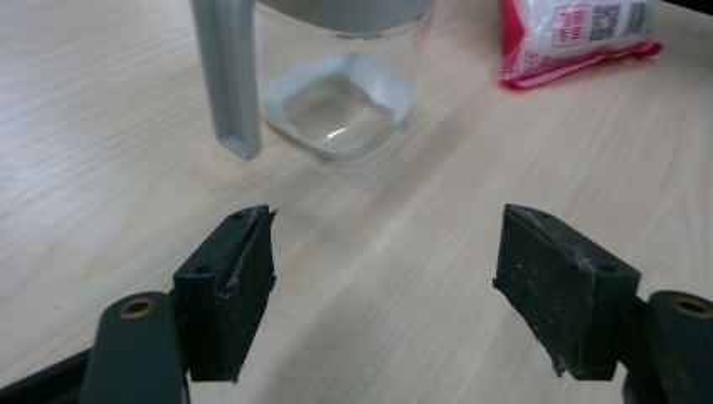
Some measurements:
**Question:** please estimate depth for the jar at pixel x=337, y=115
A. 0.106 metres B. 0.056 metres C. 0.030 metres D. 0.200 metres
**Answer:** D

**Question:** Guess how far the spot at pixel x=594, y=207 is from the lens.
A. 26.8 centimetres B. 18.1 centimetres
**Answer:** B

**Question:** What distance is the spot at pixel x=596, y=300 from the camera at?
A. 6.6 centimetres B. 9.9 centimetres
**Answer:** A

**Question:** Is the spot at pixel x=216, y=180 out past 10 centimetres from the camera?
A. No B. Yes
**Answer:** B

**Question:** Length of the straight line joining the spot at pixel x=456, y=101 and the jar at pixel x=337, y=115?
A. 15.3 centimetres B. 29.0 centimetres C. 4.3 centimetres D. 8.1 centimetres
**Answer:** D

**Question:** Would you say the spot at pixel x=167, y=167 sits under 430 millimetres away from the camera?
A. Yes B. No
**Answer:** A

